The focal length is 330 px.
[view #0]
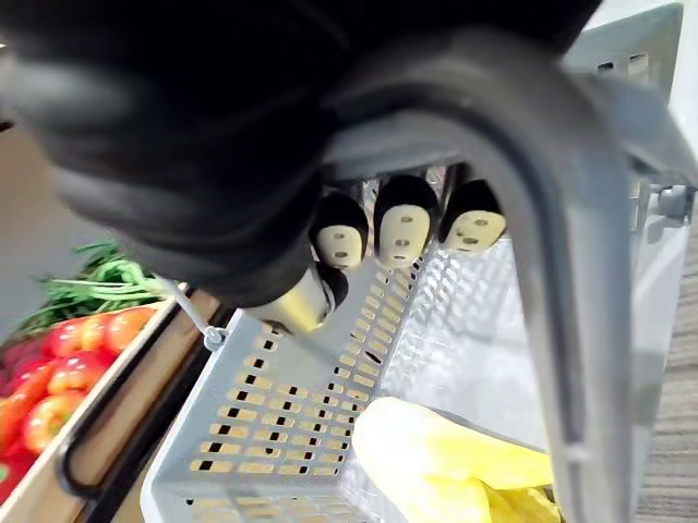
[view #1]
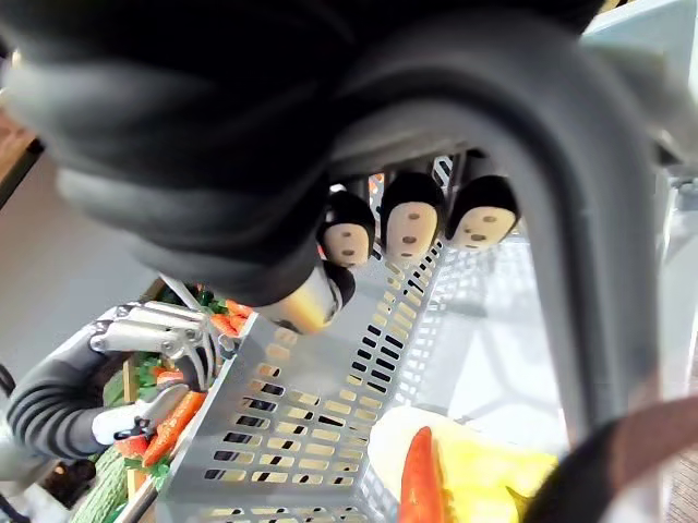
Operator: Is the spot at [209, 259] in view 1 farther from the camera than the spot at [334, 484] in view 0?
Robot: nope
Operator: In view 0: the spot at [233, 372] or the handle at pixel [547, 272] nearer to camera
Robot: handle at pixel [547, 272]
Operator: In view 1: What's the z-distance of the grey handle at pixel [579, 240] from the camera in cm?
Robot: 5.5
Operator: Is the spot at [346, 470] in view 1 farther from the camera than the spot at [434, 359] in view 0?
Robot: nope
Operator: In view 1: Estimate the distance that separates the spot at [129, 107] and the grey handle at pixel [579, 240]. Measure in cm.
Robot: 7.1
